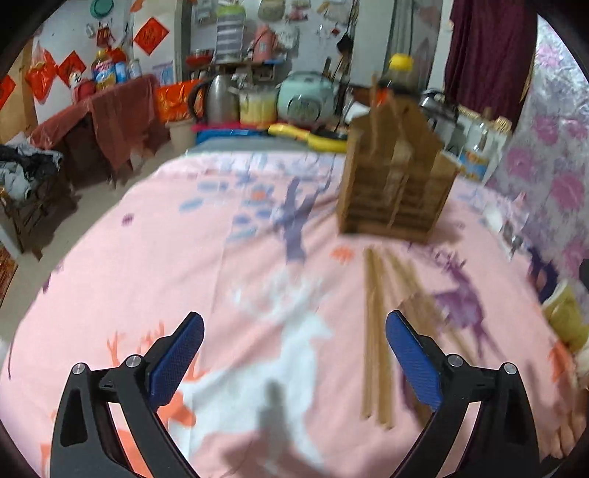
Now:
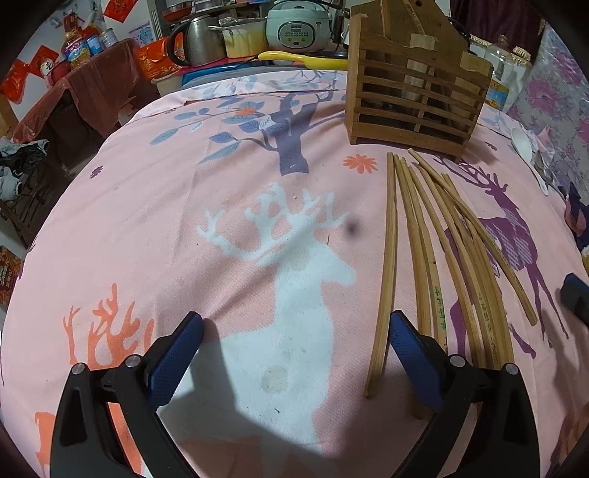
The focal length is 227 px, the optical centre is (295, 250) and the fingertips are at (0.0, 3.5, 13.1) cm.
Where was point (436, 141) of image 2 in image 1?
[407, 231]
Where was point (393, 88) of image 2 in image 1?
[375, 194]
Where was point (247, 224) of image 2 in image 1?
[264, 295]
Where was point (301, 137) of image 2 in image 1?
[302, 230]
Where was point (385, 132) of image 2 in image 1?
[366, 227]
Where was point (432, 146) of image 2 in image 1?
[403, 235]
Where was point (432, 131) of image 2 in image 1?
[403, 225]
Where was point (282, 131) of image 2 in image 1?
[288, 221]
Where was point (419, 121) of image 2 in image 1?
[392, 217]
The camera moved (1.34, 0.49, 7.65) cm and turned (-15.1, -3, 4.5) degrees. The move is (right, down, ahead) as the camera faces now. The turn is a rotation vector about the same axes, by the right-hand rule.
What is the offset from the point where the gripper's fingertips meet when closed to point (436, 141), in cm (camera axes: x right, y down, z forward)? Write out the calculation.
In image 1: (407, 231)
Lens distortion: too large to triangulate
Depth by eye ≈ 19.0 cm
Right of the camera ≈ 15.2 cm
Down from the camera ≈ -11.8 cm
From the fingertips = (right, down, depth) - fingertips = (15.2, -11.8, 19.0) - (0.0, 3.5, 13.1) = (15.2, -15.3, 5.9) cm
Is that point where the fingertips would close? no
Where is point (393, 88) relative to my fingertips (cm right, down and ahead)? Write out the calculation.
In image 1: (375, 194)
Lens distortion: too large to triangulate
Depth by eye ≈ 15.3 cm
Right of the camera ≈ 8.9 cm
Down from the camera ≈ -14.8 cm
From the fingertips = (right, down, depth) - fingertips = (8.9, -14.8, 15.3) - (0.0, 3.5, 13.1) = (8.9, -18.3, 2.2) cm
Is that point where the fingertips would close? no
